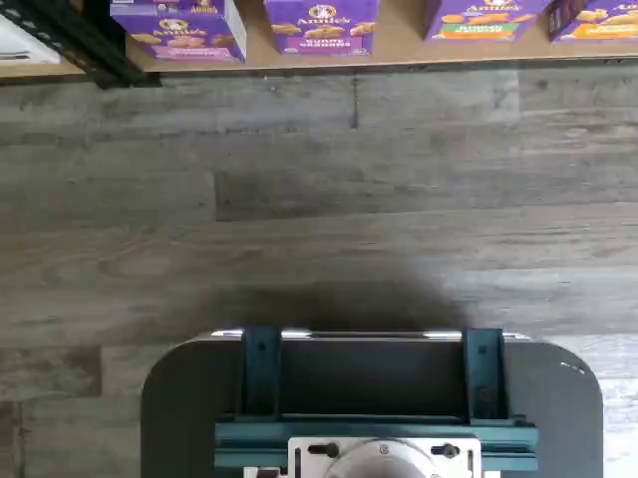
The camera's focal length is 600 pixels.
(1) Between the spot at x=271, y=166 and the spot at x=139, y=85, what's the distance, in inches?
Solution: Around 10.0 inches.
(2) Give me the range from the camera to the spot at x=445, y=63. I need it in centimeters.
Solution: Looks like 93.5 centimeters.
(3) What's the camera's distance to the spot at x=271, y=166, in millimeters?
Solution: It's 991 millimeters away.
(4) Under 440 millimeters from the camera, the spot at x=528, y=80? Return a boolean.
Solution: False
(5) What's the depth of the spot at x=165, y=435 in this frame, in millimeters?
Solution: 649 millimeters.
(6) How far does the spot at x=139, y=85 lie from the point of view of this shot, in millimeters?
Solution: It's about 992 millimeters away.
